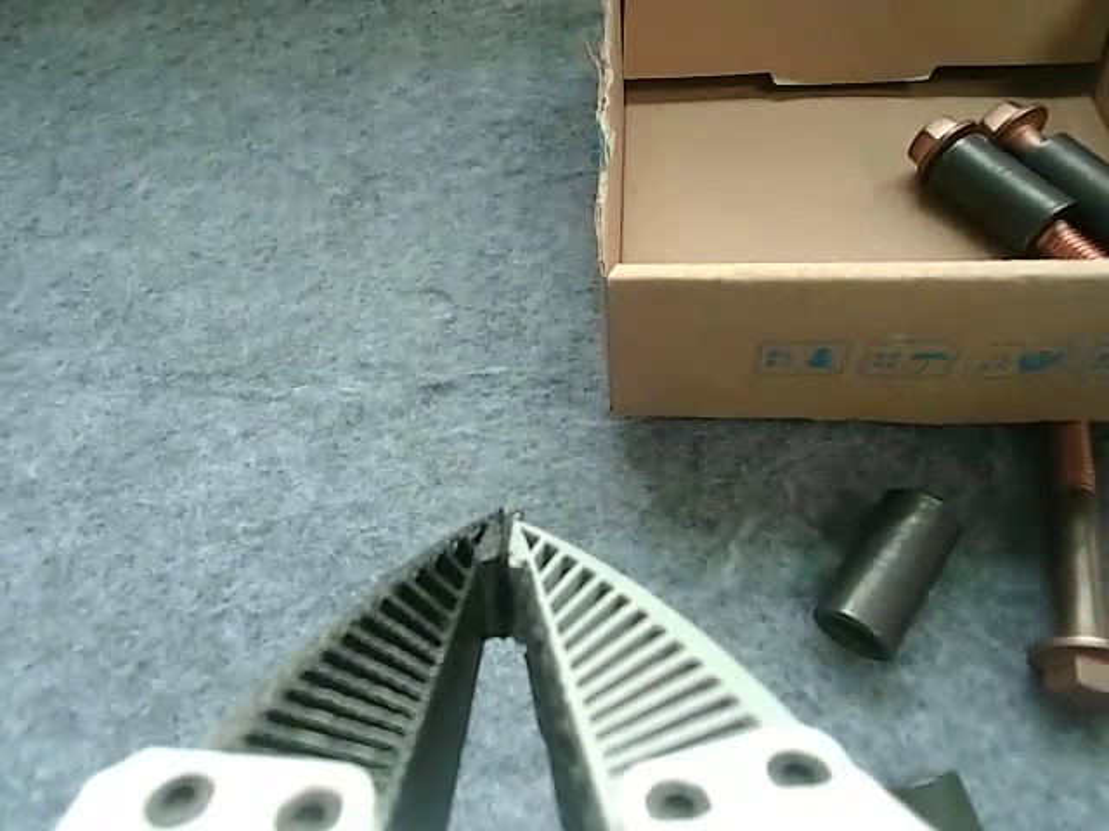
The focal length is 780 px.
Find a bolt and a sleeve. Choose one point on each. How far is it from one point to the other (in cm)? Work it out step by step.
Bolt: pixel (1075, 580), depth ≈ 16.5 cm
Sleeve: pixel (888, 573), depth ≈ 16.3 cm
Difference across the image ≈ 4.0 cm
Depth difference = 16.5 − 16.3 = 0.2 cm
Total distance = √(difference across the image² + depth difference²) = √(4.0² + 0.2²) = 4.0 cm
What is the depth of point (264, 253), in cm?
25.2
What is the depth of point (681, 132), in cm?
25.5
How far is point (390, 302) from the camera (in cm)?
23.6
